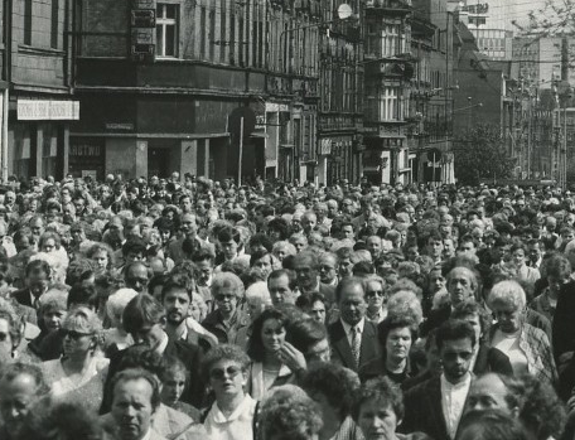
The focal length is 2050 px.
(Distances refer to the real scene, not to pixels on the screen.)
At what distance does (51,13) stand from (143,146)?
7.55 m

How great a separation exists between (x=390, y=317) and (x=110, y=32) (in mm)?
49979

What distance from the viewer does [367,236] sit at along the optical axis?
19.2 m

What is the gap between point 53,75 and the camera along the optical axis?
5567cm

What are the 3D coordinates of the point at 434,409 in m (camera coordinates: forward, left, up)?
(9.64, -0.69, -0.89)

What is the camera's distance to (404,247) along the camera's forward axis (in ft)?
61.0

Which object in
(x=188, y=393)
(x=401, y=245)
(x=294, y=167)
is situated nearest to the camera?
(x=188, y=393)

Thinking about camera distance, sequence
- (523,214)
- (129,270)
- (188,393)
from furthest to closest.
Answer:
1. (523,214)
2. (129,270)
3. (188,393)

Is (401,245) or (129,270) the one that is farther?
(401,245)

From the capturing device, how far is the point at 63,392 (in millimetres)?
10210

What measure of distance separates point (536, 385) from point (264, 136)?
62391 mm

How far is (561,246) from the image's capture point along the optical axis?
64.1ft

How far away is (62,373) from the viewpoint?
34.7 ft

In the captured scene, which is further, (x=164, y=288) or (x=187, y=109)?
(x=187, y=109)

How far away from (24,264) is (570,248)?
4.81m

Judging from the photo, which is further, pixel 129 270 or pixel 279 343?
pixel 129 270

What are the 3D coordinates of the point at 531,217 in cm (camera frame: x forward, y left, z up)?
(2588, -307, 3)

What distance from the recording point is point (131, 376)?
8.41 meters

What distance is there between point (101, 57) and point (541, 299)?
46.2 m

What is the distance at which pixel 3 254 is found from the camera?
15575 millimetres

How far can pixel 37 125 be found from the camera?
53460mm

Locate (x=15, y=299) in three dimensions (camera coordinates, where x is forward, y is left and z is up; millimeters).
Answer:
(14321, 1908, -557)

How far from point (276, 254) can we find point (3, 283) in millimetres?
3243
